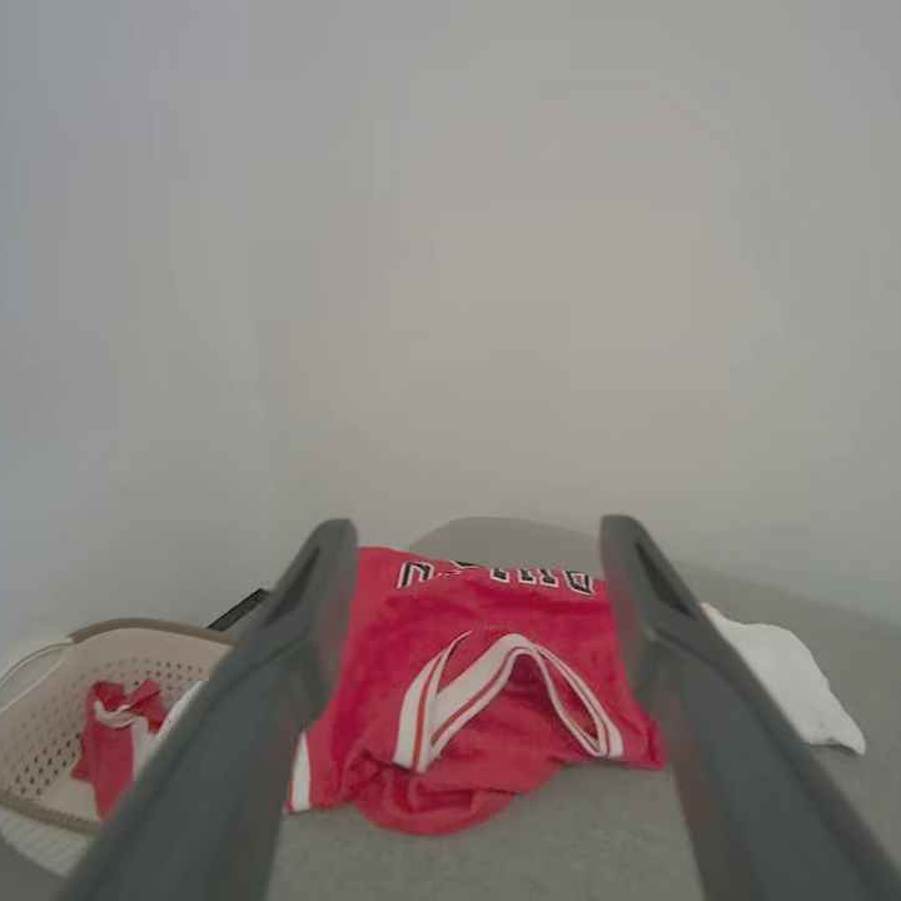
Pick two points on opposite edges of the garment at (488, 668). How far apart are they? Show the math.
Actual span ≈ 14.5 cm
Edges: (470, 825), (500, 568)
Span in the image = √((500 − 470)² + (825 − 568)²) = 259 px
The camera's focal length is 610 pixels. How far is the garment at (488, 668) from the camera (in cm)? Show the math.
Distance = focal length × actual span / span in the image = 610 × 14.5 / 259 = 34.2 cm
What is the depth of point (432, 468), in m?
0.722
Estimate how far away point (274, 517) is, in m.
0.827
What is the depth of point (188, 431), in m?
0.712
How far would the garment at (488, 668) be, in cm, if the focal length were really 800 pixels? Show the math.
Distance = focal length × actual span / span in the image = 800 × 14.5 / 259 = 44.8 cm
